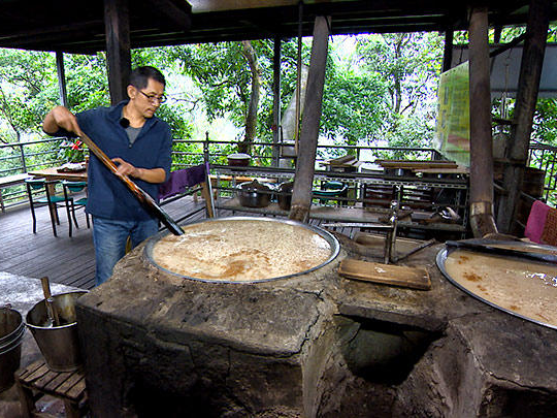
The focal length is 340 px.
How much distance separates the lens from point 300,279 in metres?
1.79

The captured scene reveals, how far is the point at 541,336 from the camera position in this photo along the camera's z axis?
4.58 feet

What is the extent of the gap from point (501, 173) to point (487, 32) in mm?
1835

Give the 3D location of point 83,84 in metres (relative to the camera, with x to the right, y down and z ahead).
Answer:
(-6.08, -3.87, 10.12)

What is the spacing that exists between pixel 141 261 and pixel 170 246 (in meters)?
0.30

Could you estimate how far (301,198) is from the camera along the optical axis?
128 inches

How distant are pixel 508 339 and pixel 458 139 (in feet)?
10.4

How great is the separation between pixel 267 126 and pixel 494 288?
10848mm

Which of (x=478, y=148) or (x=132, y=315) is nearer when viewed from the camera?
(x=132, y=315)

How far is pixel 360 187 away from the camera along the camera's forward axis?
613 cm

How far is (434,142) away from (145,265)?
4.57 m

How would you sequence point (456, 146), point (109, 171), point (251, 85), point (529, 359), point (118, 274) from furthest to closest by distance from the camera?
point (251, 85)
point (456, 146)
point (109, 171)
point (118, 274)
point (529, 359)

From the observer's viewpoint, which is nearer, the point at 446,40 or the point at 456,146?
the point at 456,146

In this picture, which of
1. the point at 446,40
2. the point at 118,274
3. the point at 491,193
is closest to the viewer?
the point at 118,274

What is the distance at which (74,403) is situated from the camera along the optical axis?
1846 millimetres

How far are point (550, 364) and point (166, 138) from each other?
2.57m

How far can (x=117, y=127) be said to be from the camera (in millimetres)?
2436

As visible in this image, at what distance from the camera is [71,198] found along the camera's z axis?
18.0ft

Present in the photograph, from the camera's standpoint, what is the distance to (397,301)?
1.66 metres

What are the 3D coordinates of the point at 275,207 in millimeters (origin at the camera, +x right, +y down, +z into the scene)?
(-50, -14, 4807)

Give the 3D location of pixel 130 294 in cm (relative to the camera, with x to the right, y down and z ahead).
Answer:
(-74, 43, 164)

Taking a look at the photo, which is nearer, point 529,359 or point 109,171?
point 529,359

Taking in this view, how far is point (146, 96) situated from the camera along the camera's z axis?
2375mm
